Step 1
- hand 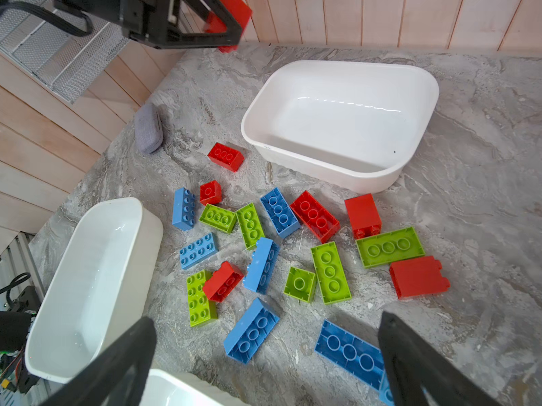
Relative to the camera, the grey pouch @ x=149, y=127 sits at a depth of 20.4 inches.
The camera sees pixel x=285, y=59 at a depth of 19.6 inches.
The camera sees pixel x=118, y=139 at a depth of 24.3 inches.
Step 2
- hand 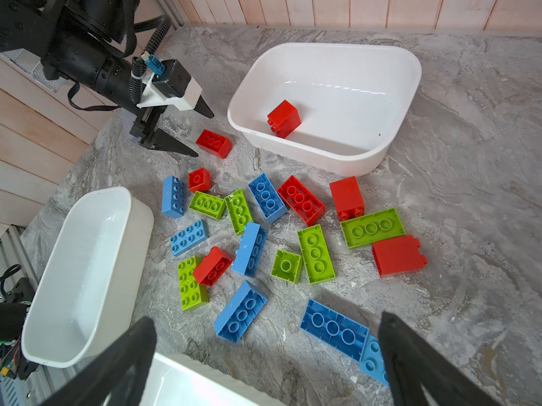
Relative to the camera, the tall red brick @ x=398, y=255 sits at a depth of 9.3 inches.
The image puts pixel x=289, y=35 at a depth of 18.6 inches.
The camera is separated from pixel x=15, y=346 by 15.6 inches.
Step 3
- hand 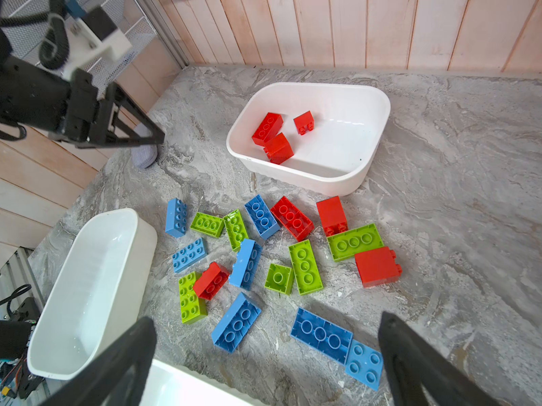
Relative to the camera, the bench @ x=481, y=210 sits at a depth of 11.0 inches.
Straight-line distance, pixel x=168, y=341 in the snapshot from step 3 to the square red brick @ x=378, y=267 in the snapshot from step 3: 12.4 inches.
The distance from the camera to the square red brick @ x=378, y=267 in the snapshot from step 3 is 10.3 inches.
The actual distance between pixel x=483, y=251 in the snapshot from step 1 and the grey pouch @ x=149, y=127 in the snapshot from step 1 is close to 24.1 inches.
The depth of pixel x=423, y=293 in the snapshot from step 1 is 8.7 inches.
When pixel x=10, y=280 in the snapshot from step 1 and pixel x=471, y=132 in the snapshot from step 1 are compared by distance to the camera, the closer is pixel x=471, y=132 in the snapshot from step 1.
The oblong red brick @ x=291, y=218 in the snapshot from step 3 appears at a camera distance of 13.8 inches.
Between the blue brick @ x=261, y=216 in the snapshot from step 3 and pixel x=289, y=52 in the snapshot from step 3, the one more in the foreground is the blue brick @ x=261, y=216 in the snapshot from step 3.
